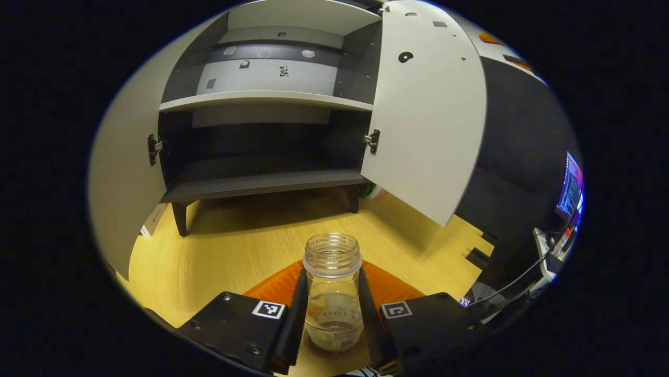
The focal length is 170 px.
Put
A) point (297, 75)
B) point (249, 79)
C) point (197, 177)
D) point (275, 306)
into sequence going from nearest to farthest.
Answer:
point (275, 306) < point (197, 177) < point (249, 79) < point (297, 75)

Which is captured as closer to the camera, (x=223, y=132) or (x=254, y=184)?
(x=254, y=184)

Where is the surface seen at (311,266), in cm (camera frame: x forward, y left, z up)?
(11.4, 1.6, -6.5)

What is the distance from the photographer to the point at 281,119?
1.511 feet

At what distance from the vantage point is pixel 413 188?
25.7 cm

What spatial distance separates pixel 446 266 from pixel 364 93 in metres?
0.516

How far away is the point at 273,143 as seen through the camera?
1.604 ft

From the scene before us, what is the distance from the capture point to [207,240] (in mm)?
263

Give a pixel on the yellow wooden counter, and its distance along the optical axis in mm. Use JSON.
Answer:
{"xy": [234, 252], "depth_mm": 258}

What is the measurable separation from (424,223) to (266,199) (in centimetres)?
44.5

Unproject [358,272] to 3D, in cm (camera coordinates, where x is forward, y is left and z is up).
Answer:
(11.8, -2.0, -7.3)

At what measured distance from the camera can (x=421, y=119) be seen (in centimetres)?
22.3

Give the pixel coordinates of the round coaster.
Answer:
[335, 349]

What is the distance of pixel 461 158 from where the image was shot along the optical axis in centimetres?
17.5

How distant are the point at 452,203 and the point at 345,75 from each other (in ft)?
1.718

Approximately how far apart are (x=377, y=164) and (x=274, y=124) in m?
0.348

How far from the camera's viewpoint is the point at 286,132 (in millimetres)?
490

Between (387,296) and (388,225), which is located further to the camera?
(388,225)

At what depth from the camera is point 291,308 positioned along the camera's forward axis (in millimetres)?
69
